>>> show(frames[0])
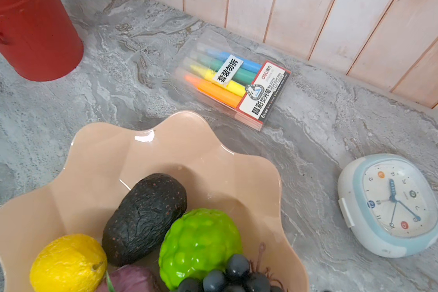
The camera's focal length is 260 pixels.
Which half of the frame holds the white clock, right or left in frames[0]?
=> right
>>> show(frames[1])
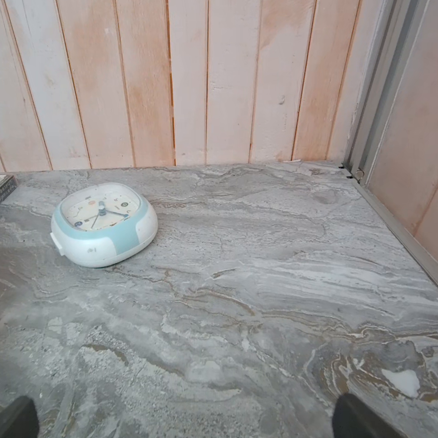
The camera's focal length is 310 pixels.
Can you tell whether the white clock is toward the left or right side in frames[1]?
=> left
